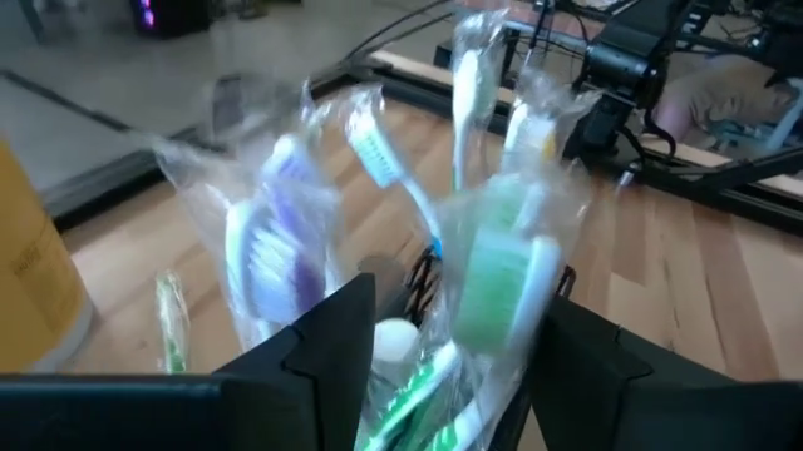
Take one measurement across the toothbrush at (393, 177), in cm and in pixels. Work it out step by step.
Physical size ~ 1.6 cm
Opposite edges: (379, 187), (408, 168)
Size in the image = sqrt((408 - 379)**2 + (187 - 168)**2) = 35 px
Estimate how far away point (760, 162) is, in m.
0.468
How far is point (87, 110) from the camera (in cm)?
220.0
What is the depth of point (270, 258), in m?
0.093
